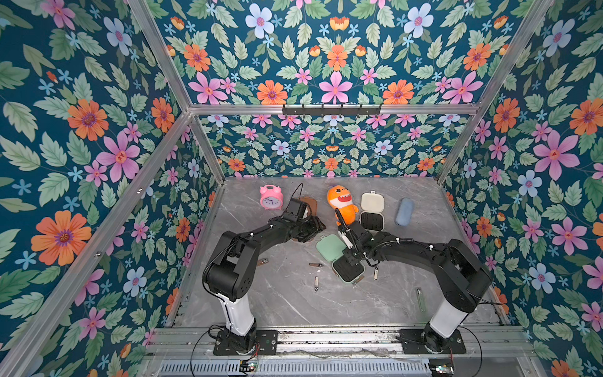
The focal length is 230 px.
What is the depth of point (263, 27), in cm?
74.2
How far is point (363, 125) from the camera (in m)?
1.028
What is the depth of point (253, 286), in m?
0.868
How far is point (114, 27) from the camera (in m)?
0.633
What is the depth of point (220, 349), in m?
0.739
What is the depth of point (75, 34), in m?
0.538
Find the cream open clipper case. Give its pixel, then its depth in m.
(372, 203), 1.113 m
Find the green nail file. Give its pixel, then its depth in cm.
(420, 297), 83.7 cm
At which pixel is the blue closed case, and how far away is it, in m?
(405, 207), 1.088 m
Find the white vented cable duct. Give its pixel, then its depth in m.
(167, 368), 0.714 m
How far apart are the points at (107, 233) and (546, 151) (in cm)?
123.7
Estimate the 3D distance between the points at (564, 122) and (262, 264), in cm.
106.7
